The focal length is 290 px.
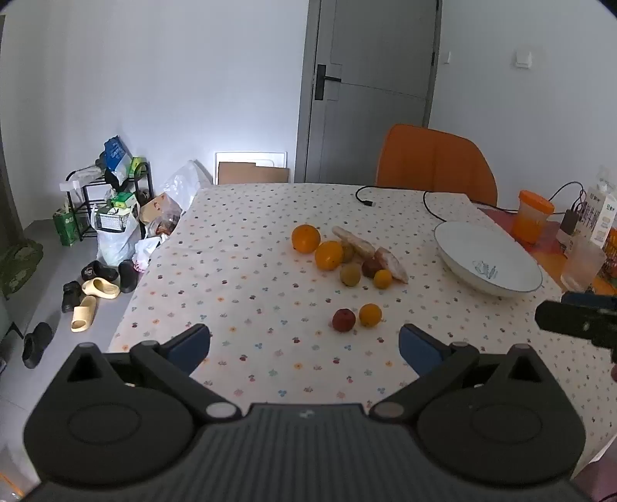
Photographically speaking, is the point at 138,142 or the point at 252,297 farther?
the point at 138,142

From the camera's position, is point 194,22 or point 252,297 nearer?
point 252,297

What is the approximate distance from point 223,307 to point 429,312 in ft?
0.812

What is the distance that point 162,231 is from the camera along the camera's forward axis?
5.257ft

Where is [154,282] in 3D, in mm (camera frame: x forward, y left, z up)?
(337, 199, -31)

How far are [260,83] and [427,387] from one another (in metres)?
1.853

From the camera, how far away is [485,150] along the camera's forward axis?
1.205 metres

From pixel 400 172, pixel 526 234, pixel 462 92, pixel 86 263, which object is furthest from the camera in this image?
pixel 86 263

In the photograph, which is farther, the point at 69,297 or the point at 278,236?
the point at 69,297

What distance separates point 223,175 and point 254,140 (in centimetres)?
30.0

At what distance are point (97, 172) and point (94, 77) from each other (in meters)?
0.705

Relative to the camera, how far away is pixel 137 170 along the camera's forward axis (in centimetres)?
153.0

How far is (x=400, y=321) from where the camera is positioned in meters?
0.319

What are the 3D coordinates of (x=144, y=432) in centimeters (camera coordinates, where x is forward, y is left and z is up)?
(4.5, 3.4, -3.6)

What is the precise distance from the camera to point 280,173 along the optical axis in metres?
1.787

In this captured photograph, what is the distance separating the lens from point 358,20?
131.1 cm

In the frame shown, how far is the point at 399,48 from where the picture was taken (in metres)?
1.426

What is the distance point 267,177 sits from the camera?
1771 mm

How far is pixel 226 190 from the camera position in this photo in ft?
2.003

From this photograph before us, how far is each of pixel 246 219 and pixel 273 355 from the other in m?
0.291

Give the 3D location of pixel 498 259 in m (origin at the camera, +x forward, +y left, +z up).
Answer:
(0.445, -0.350, -0.002)

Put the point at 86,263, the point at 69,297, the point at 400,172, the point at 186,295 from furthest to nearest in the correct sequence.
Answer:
the point at 86,263, the point at 69,297, the point at 400,172, the point at 186,295
